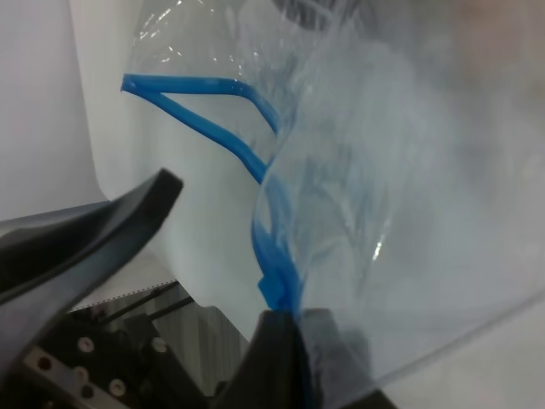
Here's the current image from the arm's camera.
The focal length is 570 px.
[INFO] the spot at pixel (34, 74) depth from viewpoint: 33.6 inches.
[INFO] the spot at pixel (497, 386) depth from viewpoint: 9.9 inches.
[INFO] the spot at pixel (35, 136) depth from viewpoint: 35.7 inches.
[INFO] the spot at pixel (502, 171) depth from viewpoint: 8.9 inches.
